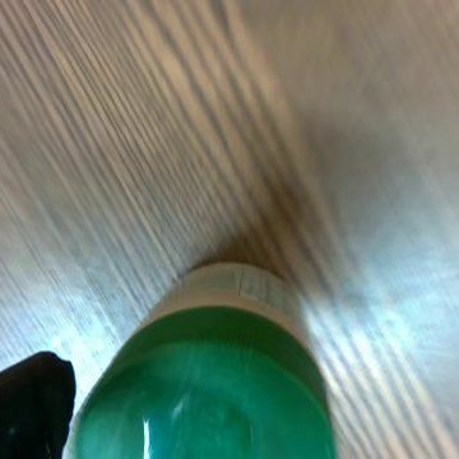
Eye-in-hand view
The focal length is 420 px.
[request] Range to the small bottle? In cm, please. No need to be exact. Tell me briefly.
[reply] Approximately 9 cm.
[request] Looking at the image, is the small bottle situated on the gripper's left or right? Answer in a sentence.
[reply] For the small bottle, it's left.
